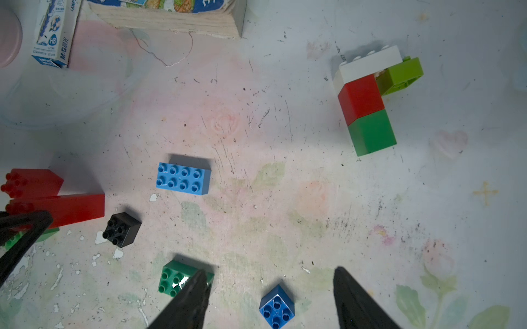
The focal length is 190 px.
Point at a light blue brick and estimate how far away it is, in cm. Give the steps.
Position in the image: (187, 179)
Opposite edges: (157, 175), (209, 183)
Span in the image = sqrt((209 - 157)^2 + (183 - 175)^2) = 53 px
Real span: about 6.9 cm
Depth = focal length * real span / span in the image = 190 * 6.9 / 53 = 24.7 cm
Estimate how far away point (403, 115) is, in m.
0.231
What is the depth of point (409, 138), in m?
0.229
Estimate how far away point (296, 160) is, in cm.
24.5
